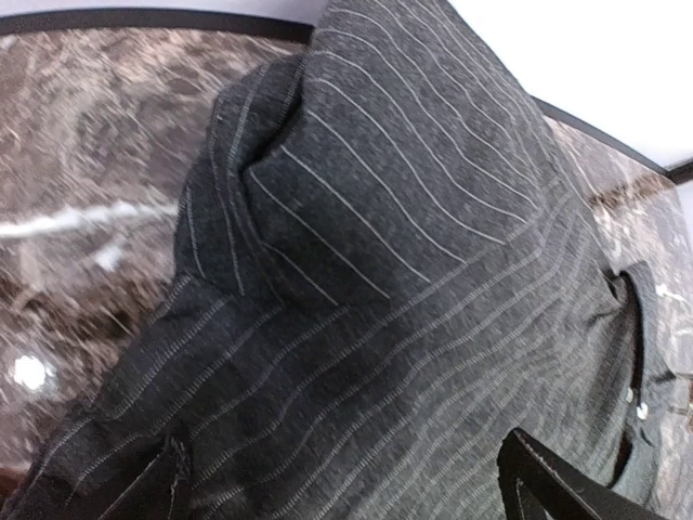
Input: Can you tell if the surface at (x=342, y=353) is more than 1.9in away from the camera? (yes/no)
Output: yes
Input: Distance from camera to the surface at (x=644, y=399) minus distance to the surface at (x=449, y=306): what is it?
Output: roughly 2.0in
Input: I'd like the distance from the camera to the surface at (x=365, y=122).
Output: roughly 4.1in
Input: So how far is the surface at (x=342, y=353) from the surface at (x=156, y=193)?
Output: roughly 3.0in
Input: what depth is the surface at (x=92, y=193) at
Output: roughly 3.9in
